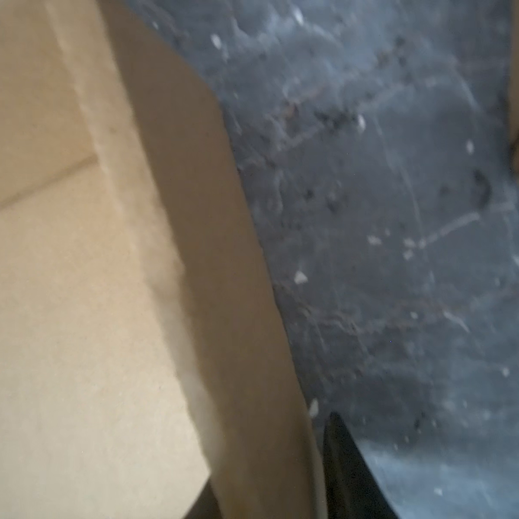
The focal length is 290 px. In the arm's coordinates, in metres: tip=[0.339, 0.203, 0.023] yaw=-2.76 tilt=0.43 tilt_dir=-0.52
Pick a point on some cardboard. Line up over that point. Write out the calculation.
Cardboard: pixel (94, 372)
Where the gripper would land: (293, 411)
Gap right in the image ~ -0.082 m
Gap up in the image ~ 0.004 m
Image right, in the arm's axes = (cos(yaw), sin(yaw)) = (cos(-2.76), sin(-2.76)) = (-0.928, -0.372)
Image up, in the arm's axes = (-sin(yaw), cos(yaw)) = (0.372, -0.928)
Move = gap right * image right + gap up * image up = -0.082 * (-0.928, -0.372) + 0.004 * (0.372, -0.928) = (0.078, 0.027) m
New position = tip + move = (0.339, 0.203) + (0.078, 0.027) = (0.417, 0.230) m
Distance to move = sqrt(0.078**2 + 0.027**2) = 0.083 m
Lined up already (within 0.02 m)? 0.083 >= 0.02, so no
